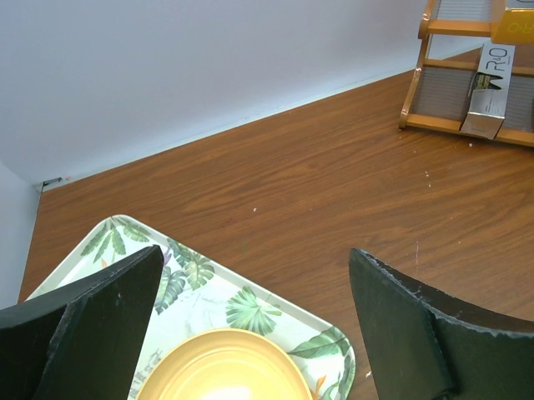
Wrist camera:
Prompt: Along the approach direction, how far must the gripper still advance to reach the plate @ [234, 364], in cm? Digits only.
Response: 2.8

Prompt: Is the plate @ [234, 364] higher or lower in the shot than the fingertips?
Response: lower

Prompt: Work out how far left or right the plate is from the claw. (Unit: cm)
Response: 3.5 left

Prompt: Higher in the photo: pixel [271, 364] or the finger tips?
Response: the finger tips

